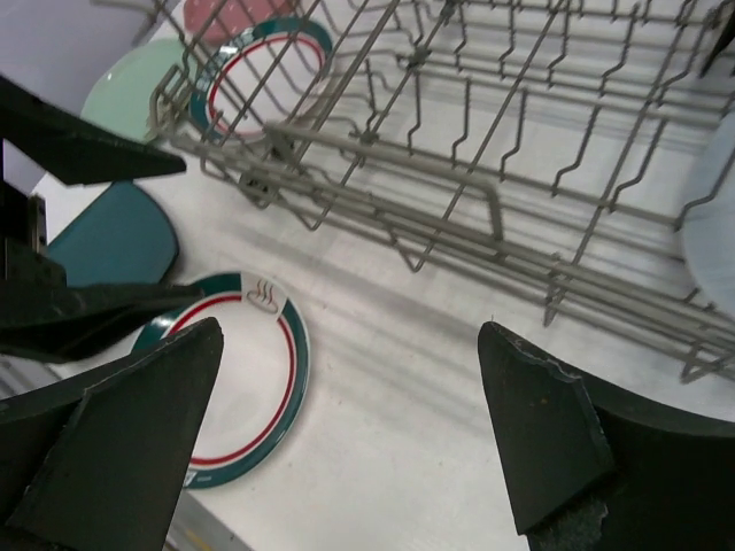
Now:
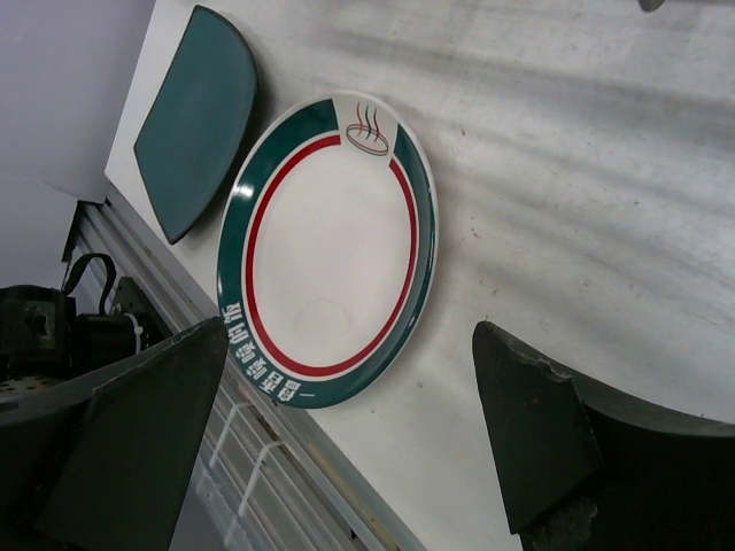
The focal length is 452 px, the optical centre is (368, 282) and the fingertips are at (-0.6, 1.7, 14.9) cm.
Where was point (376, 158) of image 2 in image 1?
[267, 315]
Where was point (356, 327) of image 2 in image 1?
[244, 429]
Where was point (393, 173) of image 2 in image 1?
[279, 326]
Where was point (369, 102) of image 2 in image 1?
[267, 280]
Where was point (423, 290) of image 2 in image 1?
[298, 399]
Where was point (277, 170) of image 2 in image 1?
[188, 310]
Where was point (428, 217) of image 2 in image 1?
[304, 355]
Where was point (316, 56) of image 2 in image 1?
[224, 238]
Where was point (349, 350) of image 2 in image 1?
[239, 444]
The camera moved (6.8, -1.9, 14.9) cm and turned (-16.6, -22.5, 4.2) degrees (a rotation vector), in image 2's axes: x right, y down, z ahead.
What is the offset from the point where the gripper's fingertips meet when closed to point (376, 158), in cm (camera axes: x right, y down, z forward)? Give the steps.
Match in image 1: (267, 315)
Lens distortion: small
Without the rotation = (267, 315) rotated by (16.6, 22.5, -4.2) degrees = (446, 182)
Disparity in x = 446 - 376 = 70 px
Pixels from centre = 446 - 368 = 78 px
Depth = (focal length * move right - pixels from centre * move ahead) / disparity = (452 * 6.8 - 78 * 14.9) / 70 = (3073.6 - 1162.2) / 70 = 1911.4 / 70 = 27.3 cm
Right of the camera = (x - centre x) * depth / focal length = (376 - 368) * 27.3 / 452 = 0.5 cm
Down from the camera = (y - centre y) * depth / focal length = (158 - 282) * 27.3 / 452 = -7.5 cm
From the fingertips = (right, down, depth) - fingertips = (0.5, -7.5, 27.3) - (-0.6, 1.7, 14.9) = (1.1, -9.2, 12.4) cm
Between the fingers? no
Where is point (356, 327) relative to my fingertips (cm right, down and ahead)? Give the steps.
Match in image 1: (244, 429)
Lens distortion: small
Without the rotation = (244, 429) rotated by (16.6, 22.5, -4.2) degrees = (433, 292)
Disparity in x = 433 - 356 = 77 px
Pixels from centre = 433 - 368 = 65 px
Depth = (focal length * move right - pixels from centre * move ahead) / disparity = (452 * 6.8 - 65 * 14.9) / 77 = (3073.6 - 968.5) / 77 = 2105.1 / 77 = 27.3 cm
Right of the camera = (x - centre x) * depth / focal length = (356 - 368) * 27.3 / 452 = -0.7 cm
Down from the camera = (y - centre y) * depth / focal length = (327 - 282) * 27.3 / 452 = 2.7 cm
From the fingertips = (right, down, depth) - fingertips = (-0.7, 2.7, 27.3) - (-0.6, 1.7, 14.9) = (-0.1, 1.0, 12.4) cm
Between the fingers? no
